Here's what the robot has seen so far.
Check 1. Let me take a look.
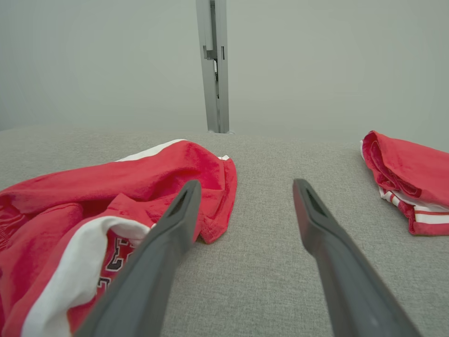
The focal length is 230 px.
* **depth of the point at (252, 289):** 195 millimetres
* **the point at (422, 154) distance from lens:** 302 millimetres
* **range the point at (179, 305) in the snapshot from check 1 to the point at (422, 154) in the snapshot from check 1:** 357 millimetres
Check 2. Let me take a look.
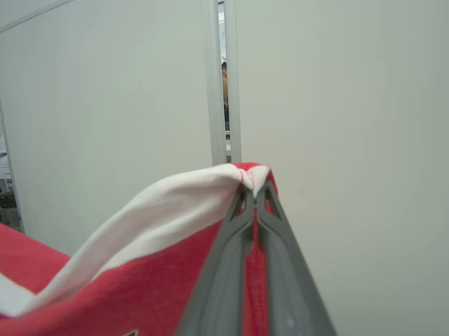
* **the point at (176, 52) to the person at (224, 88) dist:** 153 millimetres
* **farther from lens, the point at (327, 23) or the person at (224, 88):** the person at (224, 88)
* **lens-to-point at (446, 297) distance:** 445 millimetres
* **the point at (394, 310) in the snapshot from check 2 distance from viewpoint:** 494 millimetres
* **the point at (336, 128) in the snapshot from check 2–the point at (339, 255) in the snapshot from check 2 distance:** 302 millimetres
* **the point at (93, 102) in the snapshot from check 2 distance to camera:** 723 millimetres
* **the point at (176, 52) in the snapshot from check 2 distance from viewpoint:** 580 millimetres
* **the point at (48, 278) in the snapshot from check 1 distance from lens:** 124 millimetres
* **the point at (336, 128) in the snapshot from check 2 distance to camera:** 490 millimetres
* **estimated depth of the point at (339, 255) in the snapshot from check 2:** 530 millimetres
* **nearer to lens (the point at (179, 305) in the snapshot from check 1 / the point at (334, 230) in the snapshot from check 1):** the point at (334, 230) in the snapshot from check 1
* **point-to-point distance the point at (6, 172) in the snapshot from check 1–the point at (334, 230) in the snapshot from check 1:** 479 millimetres
